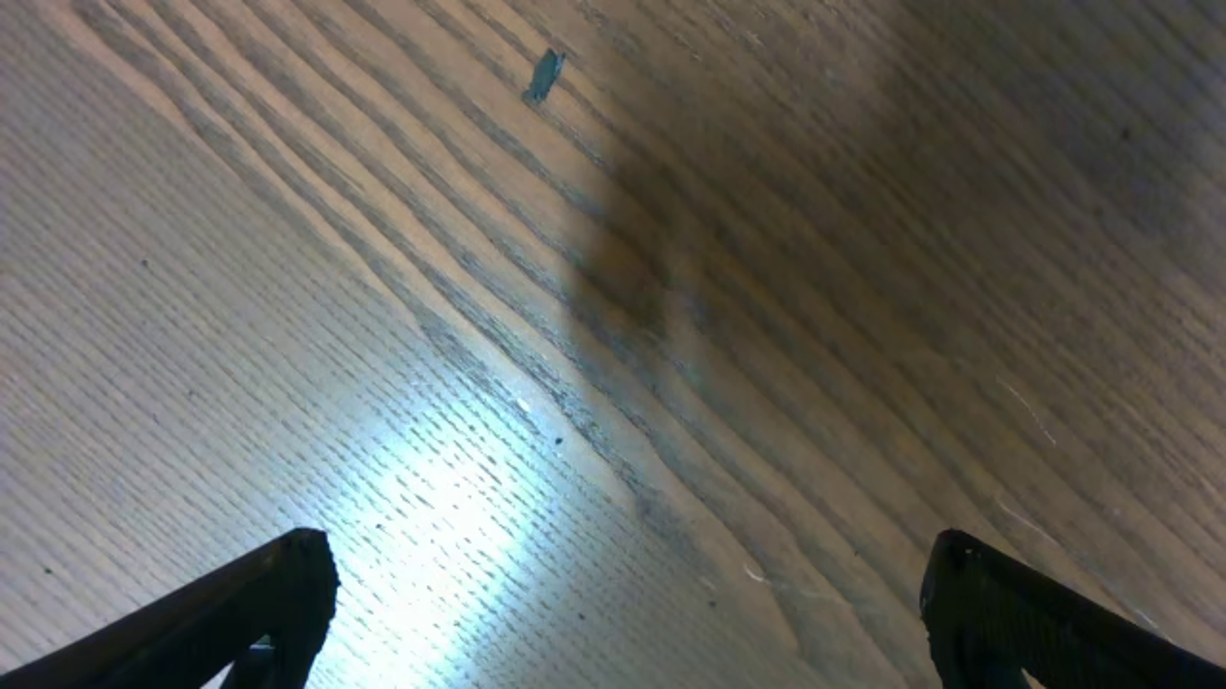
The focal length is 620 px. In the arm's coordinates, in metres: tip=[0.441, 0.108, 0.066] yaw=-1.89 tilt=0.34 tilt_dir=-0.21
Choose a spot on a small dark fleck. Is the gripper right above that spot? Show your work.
Small dark fleck: at (546, 73)
Going straight down, the gripper lands at: (624, 431)
Gap right in the image ≈ -0.022 m
Gap up in the image ≈ 0.097 m
Image right, in the arm's axes = (cos(yaw), sin(yaw)) = (cos(-1.89), sin(-1.89)) = (-0.314, -0.949)
Image up, in the arm's axes = (-sin(yaw), cos(yaw)) = (0.949, -0.314)
Move = gap right × image right + gap up × image up = -0.022 × (-0.314, -0.949) + 0.097 × (0.949, -0.314) = (0.099, -0.010) m
Goal = tip + move = (0.441, 0.108) + (0.099, -0.010) = (0.540, 0.098) m
Length of the move = √(0.099² + (-0.010)²) = 0.100 m
Lined up (within 0.02 m)? 0.100 ≥ 0.02, so no
